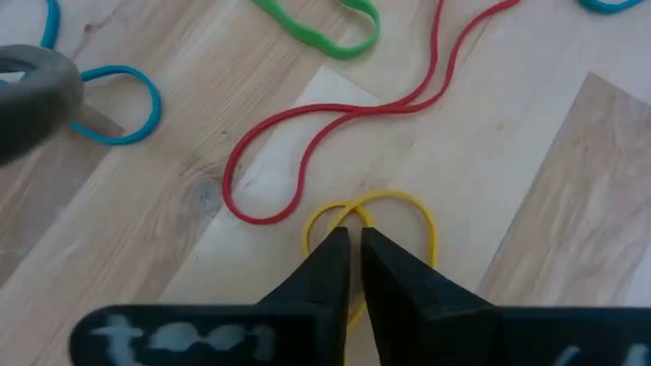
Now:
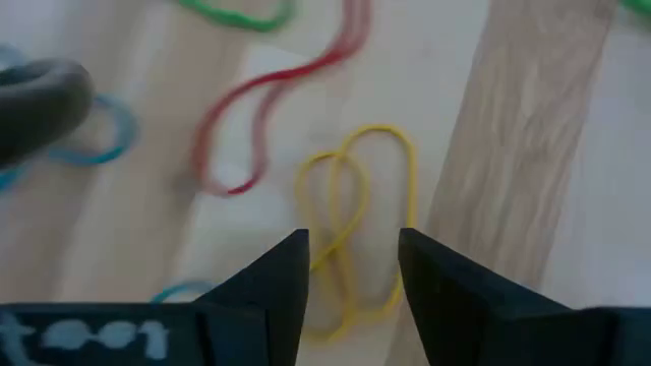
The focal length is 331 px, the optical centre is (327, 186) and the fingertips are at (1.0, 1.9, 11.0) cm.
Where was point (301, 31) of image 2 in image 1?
[377, 69]
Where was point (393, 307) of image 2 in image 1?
out of view
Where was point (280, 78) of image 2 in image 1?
[343, 112]
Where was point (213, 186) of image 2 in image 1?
[235, 209]
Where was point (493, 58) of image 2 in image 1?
[568, 155]
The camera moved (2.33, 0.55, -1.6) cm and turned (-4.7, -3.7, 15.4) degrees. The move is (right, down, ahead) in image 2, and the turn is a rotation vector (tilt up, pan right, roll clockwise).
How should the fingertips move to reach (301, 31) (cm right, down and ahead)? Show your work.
In image 1: (377, 69)
Lens distortion: small
Corrected for the turn = (377, 69) rotated by (4.7, 3.7, -15.4) degrees = (363, 24)
Disparity in x = 363 - 301 = 62 px
Pixels from centre = 363 - 327 = 36 px
Depth = (focal length * move right - pixels from centre * move ahead) / disparity = (331 * 2.33 - 36 * (-1.6)) / 62 = (771.23 - (-57.6)) / 62 = 828.83 / 62 = 13.4 cm
Right of the camera = (x - centre x) * depth / focal length = (301 - 327) * 13.4 / 331 = -1.1 cm
Down from the camera = (y - centre y) * depth / focal length = (31 - 186) * 13.4 / 331 = -6.3 cm
From the fingertips = (right, down, depth) - fingertips = (-1.1, -6.3, 13.4) - (1.0, 1.9, 11.0) = (-2.1, -8.2, 2.4) cm
If I closed now, would that point be between the fingertips? no
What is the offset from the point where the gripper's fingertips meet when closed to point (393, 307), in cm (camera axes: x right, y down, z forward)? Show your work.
In image 1: out of view, so can't triangulate
Estimated depth ~ 12.3 cm
Right of the camera = (x - centre x) * depth / focal length = (393 - 327) * 12.3 / 331 = 2.5 cm
Down from the camera = (y - centre y) * depth / focal length = (307 - 186) * 12.3 / 331 = 4.5 cm
From the fingertips = (right, down, depth) - fingertips = (2.5, 4.5, 12.3) - (1.0, 1.9, 11.0) = (1.5, 2.6, 1.3) cm
If I closed now, would that point be between the fingertips? no
